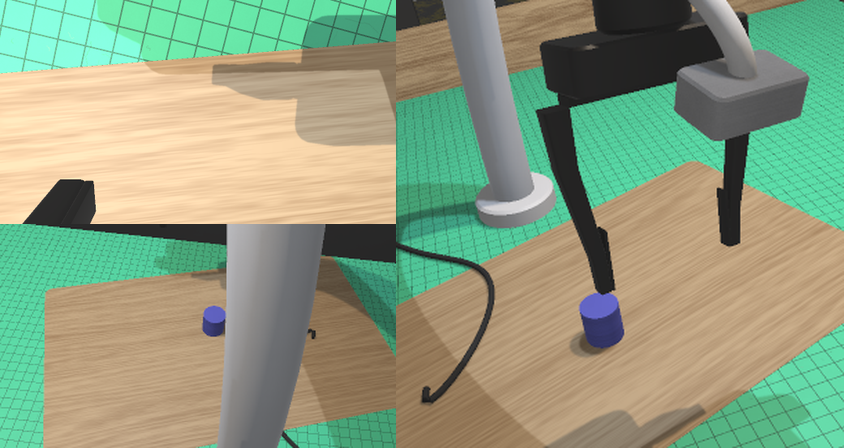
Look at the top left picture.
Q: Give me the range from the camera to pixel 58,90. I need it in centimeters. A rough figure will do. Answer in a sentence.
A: The estimated depth of pixel 58,90 from the camera is 24cm.
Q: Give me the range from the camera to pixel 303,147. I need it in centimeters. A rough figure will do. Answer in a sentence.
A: The estimated depth of pixel 303,147 from the camera is 25cm.
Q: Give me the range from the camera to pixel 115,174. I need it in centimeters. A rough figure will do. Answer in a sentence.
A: The estimated depth of pixel 115,174 from the camera is 25cm.
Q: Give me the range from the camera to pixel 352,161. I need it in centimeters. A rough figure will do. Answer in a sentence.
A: The estimated depth of pixel 352,161 from the camera is 25cm.
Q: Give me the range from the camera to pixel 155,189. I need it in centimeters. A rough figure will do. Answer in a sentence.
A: The estimated depth of pixel 155,189 from the camera is 25cm.
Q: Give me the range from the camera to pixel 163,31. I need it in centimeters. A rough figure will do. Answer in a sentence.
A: The estimated depth of pixel 163,31 from the camera is 23cm.
